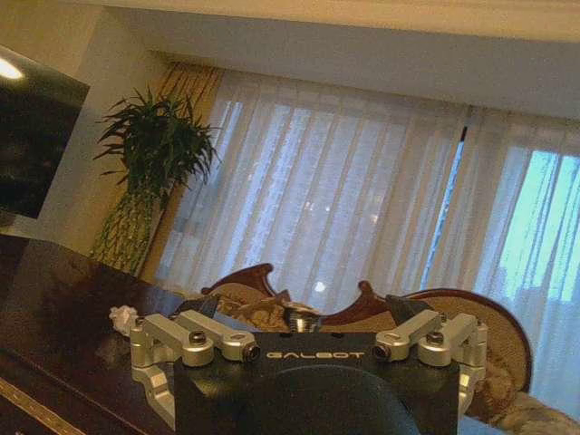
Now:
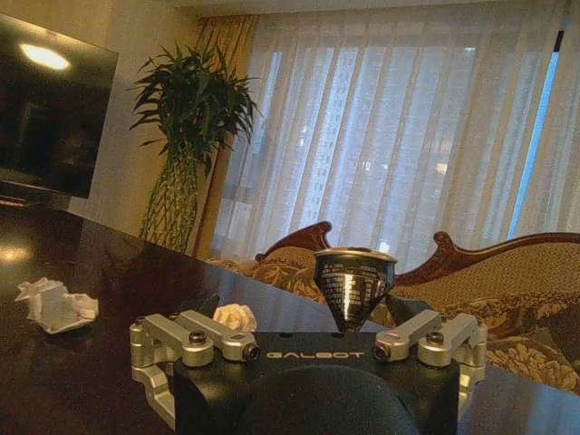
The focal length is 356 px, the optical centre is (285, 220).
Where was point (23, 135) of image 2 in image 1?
out of view
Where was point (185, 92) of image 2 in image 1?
[152, 133]
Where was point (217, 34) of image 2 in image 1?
[185, 80]
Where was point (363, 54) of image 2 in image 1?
[314, 118]
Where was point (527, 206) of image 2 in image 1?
[436, 263]
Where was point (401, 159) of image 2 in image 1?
[339, 213]
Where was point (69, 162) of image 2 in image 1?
[22, 182]
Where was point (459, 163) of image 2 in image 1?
[385, 222]
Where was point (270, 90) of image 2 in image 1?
[229, 136]
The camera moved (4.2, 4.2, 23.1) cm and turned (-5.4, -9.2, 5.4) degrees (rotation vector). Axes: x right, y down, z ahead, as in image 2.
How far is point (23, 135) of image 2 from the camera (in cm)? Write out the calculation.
Same point in image 1: out of view, so can't triangulate
Estimated depth ≈ 208.6 cm
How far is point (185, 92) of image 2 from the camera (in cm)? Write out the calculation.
Same point in image 1: (152, 133)
Lens distortion: small
Corrected for the turn = (152, 133) rotated by (5.4, 9.2, -5.4) degrees = (203, 112)
Shift in y = 112 − 92 = 20 px
Pixels from centre = 112 − 220 = -108 px
Depth = (focal length × move down − pixels from centre × move ahead) ÷ shift = (356 × 4.2 − (-108) × 23.1) ÷ 20 = (1495.2 − (-2494.8)) ÷ 20 = 3990 ÷ 20 = 199.5 cm
